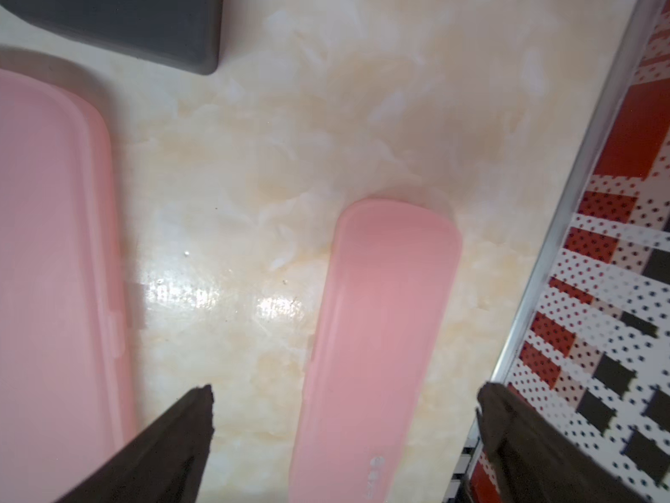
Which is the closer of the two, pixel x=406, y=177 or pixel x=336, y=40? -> pixel x=336, y=40
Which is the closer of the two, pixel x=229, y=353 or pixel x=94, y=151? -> pixel x=94, y=151
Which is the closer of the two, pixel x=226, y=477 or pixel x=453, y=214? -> pixel x=453, y=214
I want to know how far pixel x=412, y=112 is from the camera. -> 15.6 centimeters
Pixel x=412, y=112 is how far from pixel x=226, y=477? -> 25.7 centimeters
